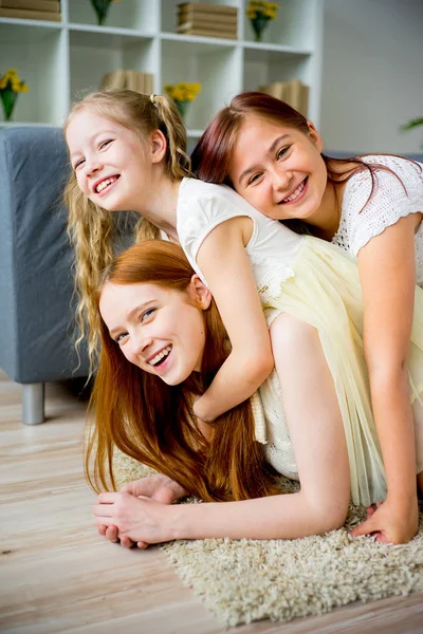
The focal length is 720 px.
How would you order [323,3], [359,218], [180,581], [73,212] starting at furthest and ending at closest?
[323,3] > [73,212] > [359,218] > [180,581]

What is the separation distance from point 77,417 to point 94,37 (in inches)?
91.0

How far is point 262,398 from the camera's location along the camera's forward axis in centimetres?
132

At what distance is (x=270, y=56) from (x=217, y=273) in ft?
9.88

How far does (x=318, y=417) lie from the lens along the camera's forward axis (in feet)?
3.92

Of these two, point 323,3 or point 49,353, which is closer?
point 49,353

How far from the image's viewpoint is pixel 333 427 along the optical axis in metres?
1.19

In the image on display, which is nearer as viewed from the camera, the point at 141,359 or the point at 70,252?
the point at 141,359

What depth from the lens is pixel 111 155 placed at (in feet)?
4.66

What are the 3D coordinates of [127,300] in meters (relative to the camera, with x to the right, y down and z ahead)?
(-0.15, -0.03, 1.29)

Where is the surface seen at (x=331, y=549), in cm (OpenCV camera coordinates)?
(19, 37, 113)

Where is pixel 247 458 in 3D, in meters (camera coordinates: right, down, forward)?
(0.07, 0.26, 1.33)

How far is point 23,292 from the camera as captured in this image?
1.73 metres

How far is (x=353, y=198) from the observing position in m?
1.34

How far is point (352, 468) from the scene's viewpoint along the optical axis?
124cm

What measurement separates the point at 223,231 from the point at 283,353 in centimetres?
24

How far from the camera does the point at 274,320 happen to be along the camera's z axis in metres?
1.27

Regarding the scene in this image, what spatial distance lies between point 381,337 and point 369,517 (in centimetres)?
30

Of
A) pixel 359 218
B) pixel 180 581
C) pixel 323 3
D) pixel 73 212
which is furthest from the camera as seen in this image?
pixel 323 3

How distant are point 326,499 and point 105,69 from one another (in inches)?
123

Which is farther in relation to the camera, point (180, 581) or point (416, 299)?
point (416, 299)

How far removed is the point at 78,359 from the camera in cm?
182

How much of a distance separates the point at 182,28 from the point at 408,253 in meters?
2.82
